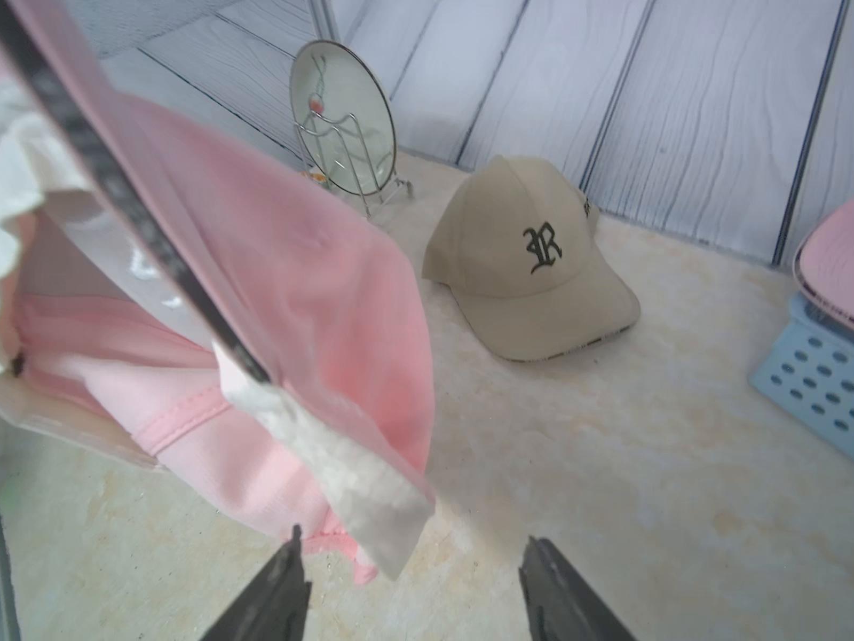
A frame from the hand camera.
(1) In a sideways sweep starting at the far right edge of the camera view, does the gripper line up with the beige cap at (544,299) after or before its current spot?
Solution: Before
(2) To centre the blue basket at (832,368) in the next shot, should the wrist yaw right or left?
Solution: Right
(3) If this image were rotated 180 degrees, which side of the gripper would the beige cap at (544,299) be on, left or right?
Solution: Left
